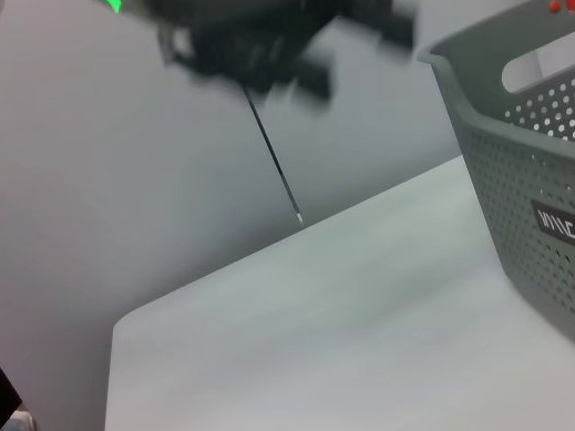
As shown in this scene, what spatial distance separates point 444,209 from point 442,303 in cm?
17.8

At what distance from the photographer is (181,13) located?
421 millimetres

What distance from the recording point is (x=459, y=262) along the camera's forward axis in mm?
576

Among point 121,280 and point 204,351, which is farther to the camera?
point 121,280

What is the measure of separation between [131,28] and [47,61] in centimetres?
9.2

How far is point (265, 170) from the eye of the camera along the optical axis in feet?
2.60

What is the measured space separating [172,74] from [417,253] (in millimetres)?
329

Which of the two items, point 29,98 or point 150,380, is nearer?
point 150,380

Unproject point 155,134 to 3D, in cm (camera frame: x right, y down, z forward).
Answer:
(-14.6, -9.0, 75.0)

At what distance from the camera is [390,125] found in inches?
31.71

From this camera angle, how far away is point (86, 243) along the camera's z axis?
0.77m

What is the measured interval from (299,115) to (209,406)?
1.217ft

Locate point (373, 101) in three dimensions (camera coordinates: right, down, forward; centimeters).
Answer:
(10.2, -13.6, 79.2)

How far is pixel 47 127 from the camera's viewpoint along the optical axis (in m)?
0.72

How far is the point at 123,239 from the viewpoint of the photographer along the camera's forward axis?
0.78m

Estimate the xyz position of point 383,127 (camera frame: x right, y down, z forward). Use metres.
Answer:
(0.116, -0.106, 0.805)

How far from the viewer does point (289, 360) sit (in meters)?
0.54

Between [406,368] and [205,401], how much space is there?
168 mm

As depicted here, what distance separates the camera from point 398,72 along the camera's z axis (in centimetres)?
78.7

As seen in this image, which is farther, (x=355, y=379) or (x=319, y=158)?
(x=319, y=158)

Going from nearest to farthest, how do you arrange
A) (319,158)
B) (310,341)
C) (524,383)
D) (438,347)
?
1. (524,383)
2. (438,347)
3. (310,341)
4. (319,158)

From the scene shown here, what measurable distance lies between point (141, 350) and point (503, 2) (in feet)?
1.84

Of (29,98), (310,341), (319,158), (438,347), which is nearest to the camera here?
(438,347)
